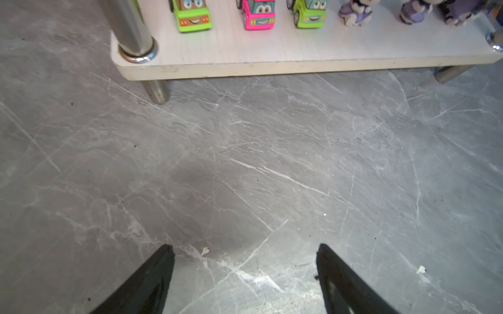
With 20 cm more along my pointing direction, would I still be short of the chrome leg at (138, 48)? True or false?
false
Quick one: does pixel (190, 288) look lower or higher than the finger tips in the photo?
lower
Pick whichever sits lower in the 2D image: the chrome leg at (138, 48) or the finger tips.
the finger tips
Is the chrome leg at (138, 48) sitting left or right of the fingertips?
left
